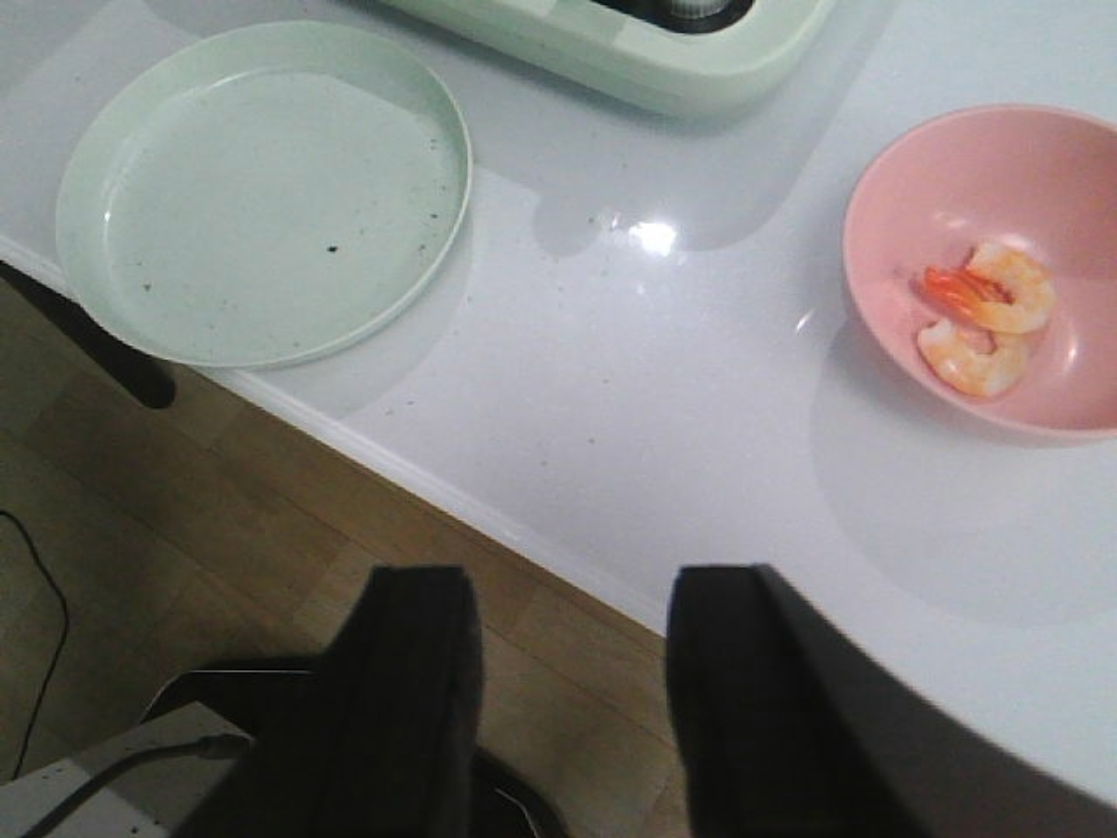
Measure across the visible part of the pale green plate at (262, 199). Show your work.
Actual size ≈ 18.3 cm
Opposite edges: (60, 194), (466, 194)
Apparent size = 466 - 60 = 406 px
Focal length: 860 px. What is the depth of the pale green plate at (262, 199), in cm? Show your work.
Depth = focal length × actual size / apparent size = 860 × 18.3 / 406 = 38.8 cm
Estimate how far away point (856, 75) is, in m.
0.412
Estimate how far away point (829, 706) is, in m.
0.078
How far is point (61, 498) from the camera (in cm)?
126.6
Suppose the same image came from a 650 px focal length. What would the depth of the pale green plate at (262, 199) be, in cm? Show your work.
Depth = focal length × actual size / apparent size = 650 × 18.3 / 406 = 29.3 cm
